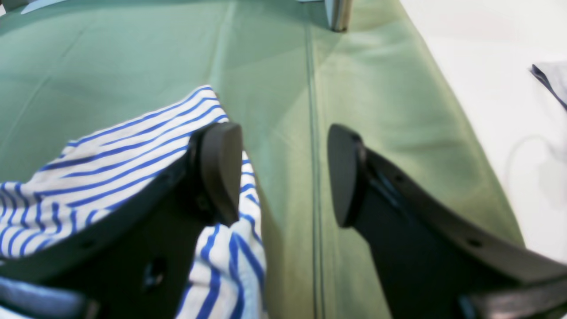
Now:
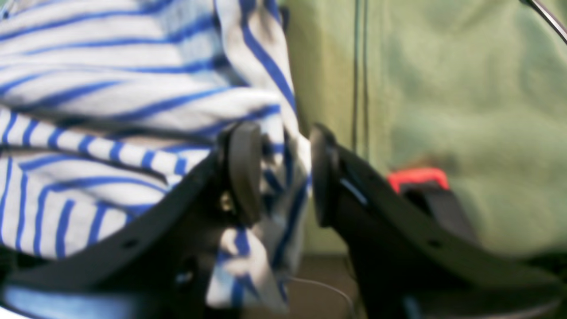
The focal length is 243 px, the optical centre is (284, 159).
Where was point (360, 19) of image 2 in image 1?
[317, 253]
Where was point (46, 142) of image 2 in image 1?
out of view
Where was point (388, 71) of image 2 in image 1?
[344, 305]
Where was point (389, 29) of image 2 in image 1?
[341, 263]
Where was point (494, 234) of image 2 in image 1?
out of view
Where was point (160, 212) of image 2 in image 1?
on the gripper
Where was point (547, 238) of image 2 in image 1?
out of view
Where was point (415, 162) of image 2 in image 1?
out of view
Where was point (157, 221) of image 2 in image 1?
on the gripper
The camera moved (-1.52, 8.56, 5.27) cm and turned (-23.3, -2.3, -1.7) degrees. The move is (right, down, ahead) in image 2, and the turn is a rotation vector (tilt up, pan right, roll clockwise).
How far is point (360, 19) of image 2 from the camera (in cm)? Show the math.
Same point in image 1: (317, 253)
Lens distortion: small
With the camera's turn undone = (317, 253) rotated by (23.3, 2.3, 1.7) degrees = (323, 151)
Disparity in y = 151 - 19 = 132 px
Pixels from centre = 151 - 159 = -8 px
Depth = (focal length * move down - pixels from centre * move ahead) / disparity = (243 * 8.56 - (-8) * 5.27) / 132 = (2080.08 - (-42.16)) / 132 = 2122.24 / 132 = 16.1 cm
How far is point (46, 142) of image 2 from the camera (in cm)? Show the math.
Same point in image 1: out of view, so can't triangulate
Estimated depth ≈ 13.1 cm
